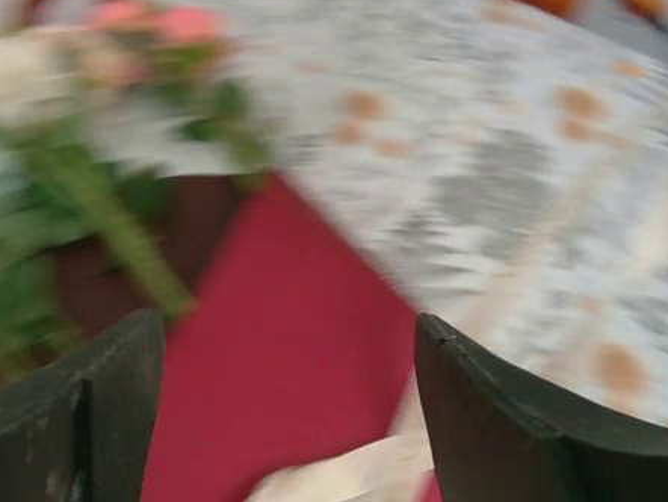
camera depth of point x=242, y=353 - 358 mm
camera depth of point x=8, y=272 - 360 mm
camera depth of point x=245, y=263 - 389 mm
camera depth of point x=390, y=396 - 372 mm
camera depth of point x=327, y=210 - 485 mm
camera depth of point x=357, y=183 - 505 mm
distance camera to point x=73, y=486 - 88 mm
